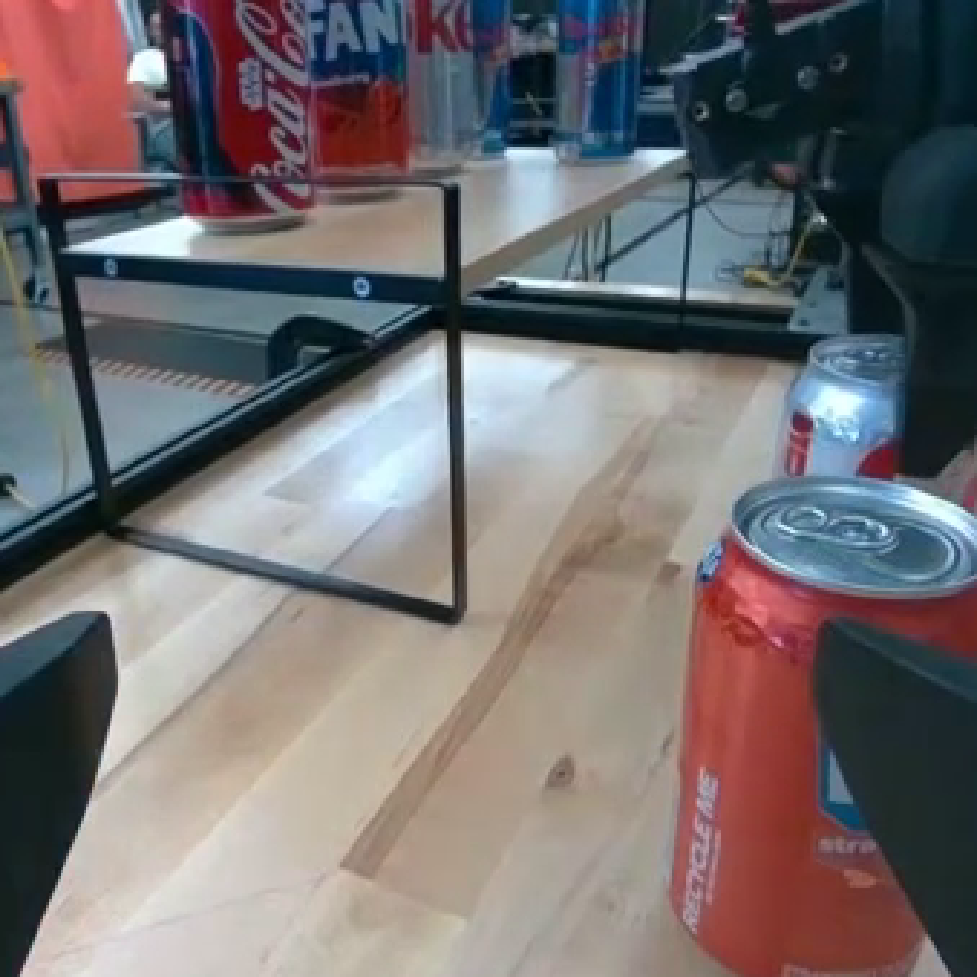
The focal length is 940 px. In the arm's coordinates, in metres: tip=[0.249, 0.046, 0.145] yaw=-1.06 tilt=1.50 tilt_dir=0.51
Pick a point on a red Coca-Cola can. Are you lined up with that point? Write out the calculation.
Red Coca-Cola can: at (237, 27)
Where the gripper would land if lowered vertically: below the picture
Offset right in the picture ≈ -0.070 m
Offset up in the picture ≈ 0.345 m
Picture right, in the arm's axes = (cos(yaw), sin(yaw)) = (cos(-1.06), sin(-1.06)) = (0.489, -0.872)
Picture up, in the arm's axes = (-sin(yaw), cos(yaw)) = (0.872, 0.489)
Move = offset right × picture right + offset up × picture up = -0.070 × (0.489, -0.872) + 0.345 × (0.872, 0.489) = (0.267, 0.230) m
Target = tip + move = (0.249, 0.046) + (0.267, 0.230) = (0.516, 0.276) m
Length of the move = √(0.267² + 0.230²) = 0.352 m
Lined up (within 0.02 m)? 0.352 ≥ 0.02, so no
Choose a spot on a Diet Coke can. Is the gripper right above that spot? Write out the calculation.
Diet Coke can: at (840, 442)
Where the gripper would land if lowered vertically: below the picture
Offset right in the picture ≈ 0.134 m
Offset up in the picture ≈ 0.185 m
Picture right, in the arm's axes = (cos(yaw), sin(yaw)) = (cos(-1.06), sin(-1.06)) = (0.489, -0.872)
Picture up, in the arm's axes = (-sin(yaw), cos(yaw)) = (0.872, 0.489)
Move = offset right × picture right + offset up × picture up = 0.134 × (0.489, -0.872) + 0.185 × (0.872, 0.489) = (0.227, -0.026) m
Target = tip + move = (0.249, 0.046) + (0.227, -0.026) = (0.476, 0.020) m
Length of the move = √(0.227² + (-0.026)²) = 0.228 m
Lined up (within 0.02 m)? 0.228 ≥ 0.02, so no
